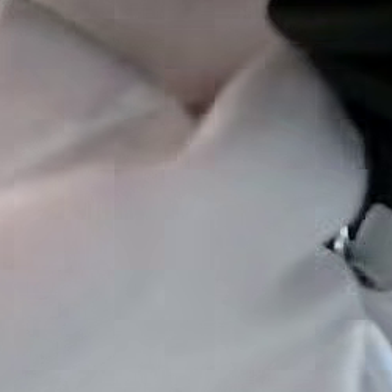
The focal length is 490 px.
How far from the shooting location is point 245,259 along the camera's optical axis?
98 millimetres

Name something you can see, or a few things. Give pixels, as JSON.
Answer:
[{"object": "white cloth", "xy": [162, 340]}]

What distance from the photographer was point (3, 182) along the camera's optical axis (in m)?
0.09

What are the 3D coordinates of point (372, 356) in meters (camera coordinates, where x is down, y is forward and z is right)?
(0.028, 0.089, 0.031)

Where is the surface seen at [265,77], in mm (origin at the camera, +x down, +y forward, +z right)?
(-22, 102, 13)

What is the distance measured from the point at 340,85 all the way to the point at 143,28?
1.46 inches

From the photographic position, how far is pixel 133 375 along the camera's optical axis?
9.7 centimetres

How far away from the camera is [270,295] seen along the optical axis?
0.10 metres

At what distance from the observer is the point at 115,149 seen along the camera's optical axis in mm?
100

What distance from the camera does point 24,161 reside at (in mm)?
95

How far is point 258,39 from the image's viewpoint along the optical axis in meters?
0.10

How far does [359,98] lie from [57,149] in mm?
55

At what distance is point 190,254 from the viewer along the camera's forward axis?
0.10 metres

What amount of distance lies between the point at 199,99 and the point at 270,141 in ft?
0.06
